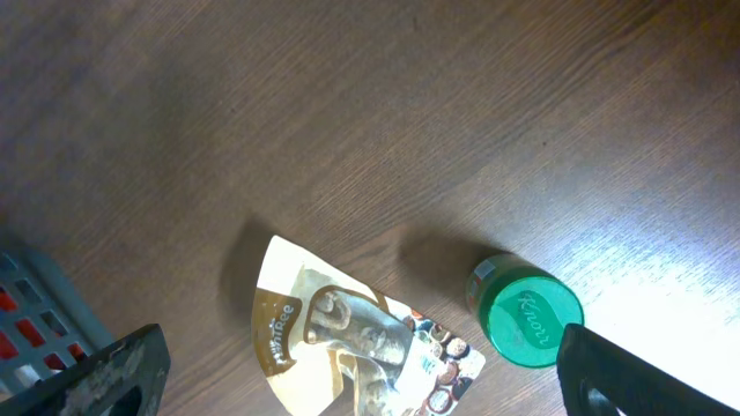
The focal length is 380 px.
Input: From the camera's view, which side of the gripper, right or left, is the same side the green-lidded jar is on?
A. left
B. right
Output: B. right
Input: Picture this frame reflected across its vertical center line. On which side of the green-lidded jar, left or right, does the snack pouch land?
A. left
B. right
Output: B. right
